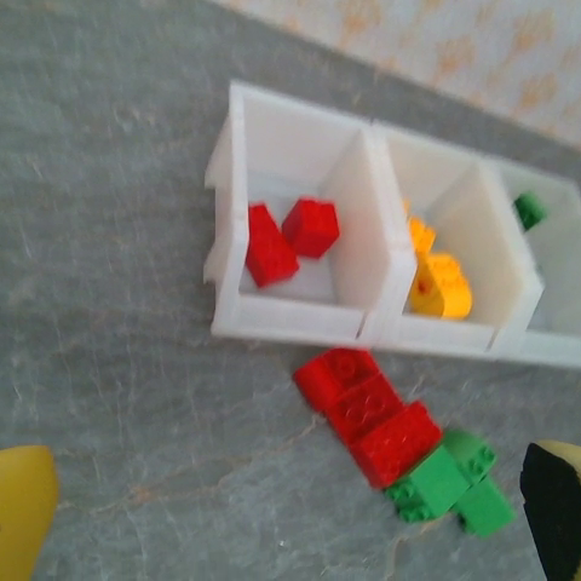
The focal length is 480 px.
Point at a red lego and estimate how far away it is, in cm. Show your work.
Pixel: (311, 226)
Opposite edges: (296, 251), (328, 202)
Apparent span = sqrt((328 - 296)^2 + (251 - 202)^2) = 59 px
Physical span: about 4.6 cm
Depth = focal length * physical span / apparent span = 480 * 4.6 / 59 = 37.4 cm
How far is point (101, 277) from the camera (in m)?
0.321
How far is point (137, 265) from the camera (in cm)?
33.7
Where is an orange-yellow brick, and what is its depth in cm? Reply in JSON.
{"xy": [439, 293], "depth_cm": 38.4}
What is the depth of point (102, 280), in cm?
32.1
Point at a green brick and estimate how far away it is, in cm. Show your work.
Pixel: (485, 511)
Opposite edges: (463, 522), (503, 496)
Apparent span = sqrt((503 - 463)^2 + (522 - 496)^2) = 48 px
Physical span: about 3.2 cm
Depth = focal length * physical span / apparent span = 480 * 3.2 / 48 = 32.0 cm
